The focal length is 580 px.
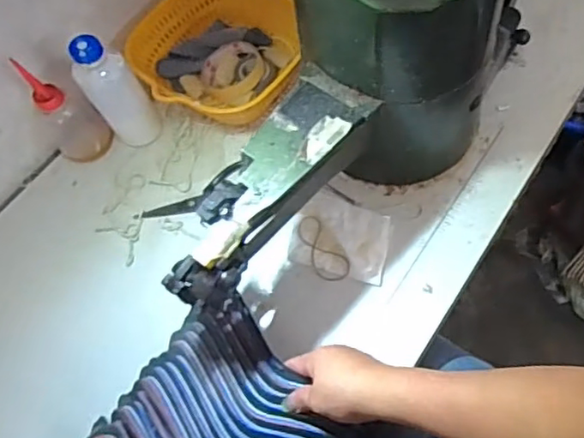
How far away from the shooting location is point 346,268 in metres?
0.691

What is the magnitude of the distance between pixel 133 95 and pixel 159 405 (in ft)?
1.155

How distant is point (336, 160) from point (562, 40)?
1.436ft

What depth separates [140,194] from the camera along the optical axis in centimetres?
77.0

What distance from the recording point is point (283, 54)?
805 mm

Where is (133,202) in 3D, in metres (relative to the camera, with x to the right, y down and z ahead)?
(-0.190, -0.023, 0.768)

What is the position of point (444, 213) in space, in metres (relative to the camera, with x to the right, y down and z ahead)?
(0.191, -0.006, 0.704)

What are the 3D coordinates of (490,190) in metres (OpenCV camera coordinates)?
(0.252, -0.035, 0.705)

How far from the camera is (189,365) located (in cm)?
64.0

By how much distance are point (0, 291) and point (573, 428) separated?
65.0 cm

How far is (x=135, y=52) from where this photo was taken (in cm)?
77.0

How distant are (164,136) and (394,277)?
35.2 centimetres

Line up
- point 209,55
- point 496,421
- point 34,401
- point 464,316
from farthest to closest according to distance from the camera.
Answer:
point 464,316, point 209,55, point 34,401, point 496,421

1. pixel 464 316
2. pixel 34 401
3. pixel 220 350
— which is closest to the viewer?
pixel 220 350

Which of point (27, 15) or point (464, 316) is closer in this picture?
point (27, 15)

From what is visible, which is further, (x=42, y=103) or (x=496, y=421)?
(x=42, y=103)

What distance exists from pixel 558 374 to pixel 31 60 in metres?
0.637

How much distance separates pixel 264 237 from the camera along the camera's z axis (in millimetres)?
560

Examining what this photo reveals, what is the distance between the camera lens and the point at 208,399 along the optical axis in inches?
24.41

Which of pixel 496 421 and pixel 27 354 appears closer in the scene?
pixel 496 421

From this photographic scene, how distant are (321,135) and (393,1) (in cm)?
15.0

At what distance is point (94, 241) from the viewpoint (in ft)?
2.492

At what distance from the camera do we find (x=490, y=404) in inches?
15.96
